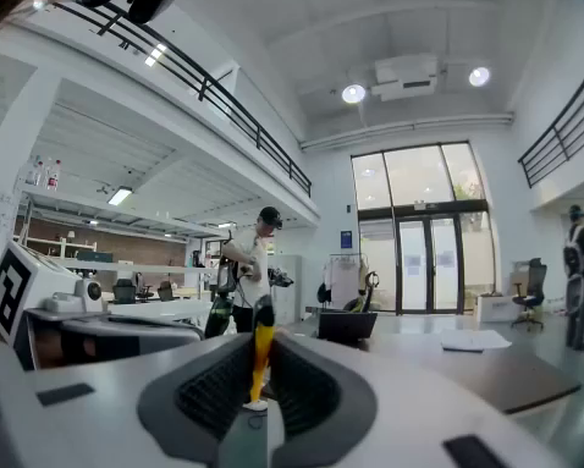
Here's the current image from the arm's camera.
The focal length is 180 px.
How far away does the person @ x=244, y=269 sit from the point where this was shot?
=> roughly 1.26 m
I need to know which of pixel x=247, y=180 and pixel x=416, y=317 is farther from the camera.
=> pixel x=416, y=317
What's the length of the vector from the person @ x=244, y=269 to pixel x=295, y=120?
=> roughly 4.16 m
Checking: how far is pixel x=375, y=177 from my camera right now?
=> roughly 4.59 m
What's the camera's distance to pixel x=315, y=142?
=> roughly 4.62 m
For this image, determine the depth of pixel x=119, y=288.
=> roughly 2.47 m
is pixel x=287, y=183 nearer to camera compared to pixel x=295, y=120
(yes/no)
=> yes
